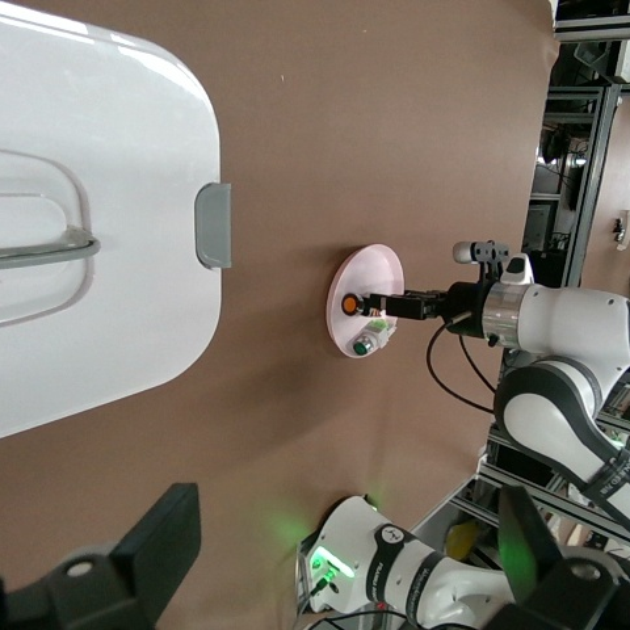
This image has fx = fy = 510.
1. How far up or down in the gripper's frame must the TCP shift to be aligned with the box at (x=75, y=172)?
0.138 m up
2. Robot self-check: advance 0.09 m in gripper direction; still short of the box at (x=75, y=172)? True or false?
True
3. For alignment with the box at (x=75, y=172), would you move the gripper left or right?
left
